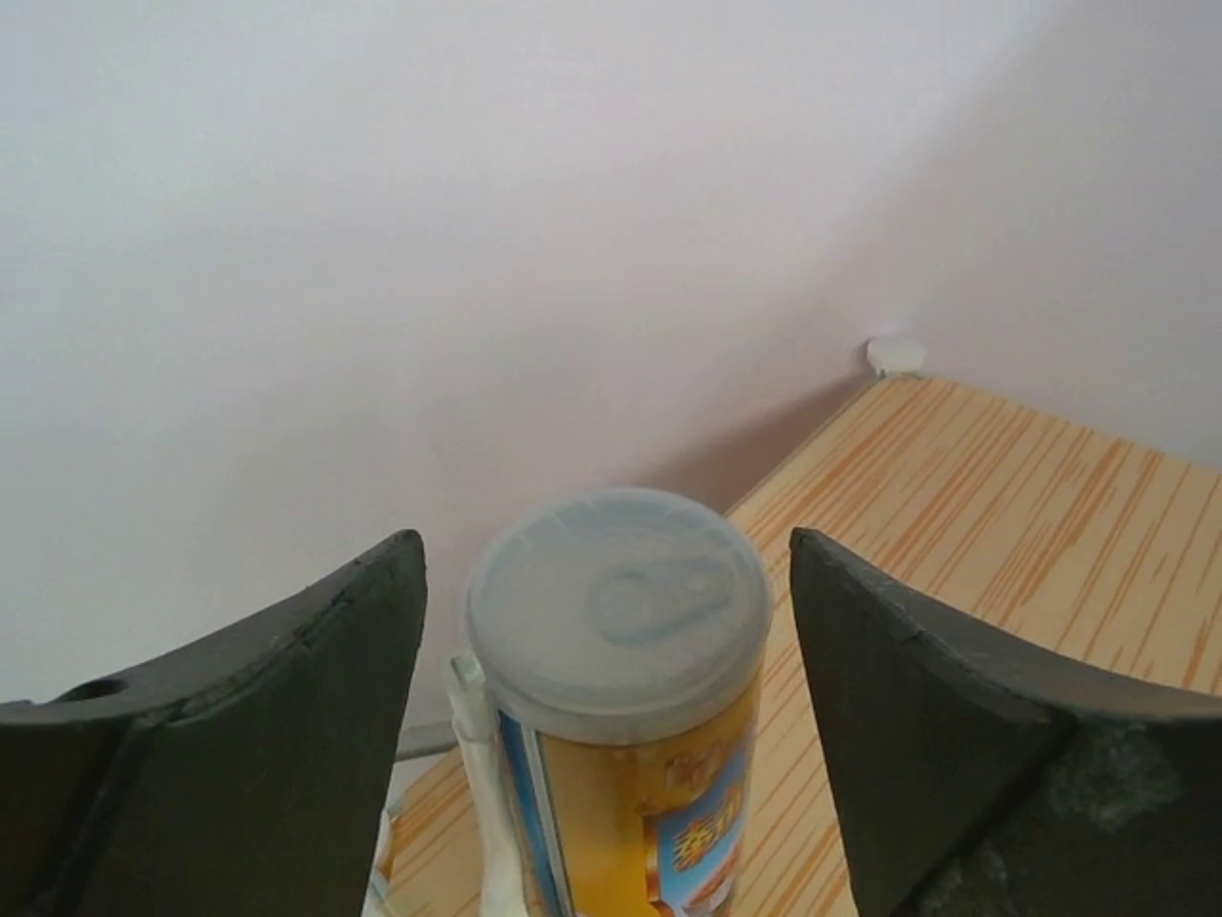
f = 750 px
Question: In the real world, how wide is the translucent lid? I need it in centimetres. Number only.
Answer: 6.1

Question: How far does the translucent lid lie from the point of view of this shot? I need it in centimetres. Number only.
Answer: 15.3

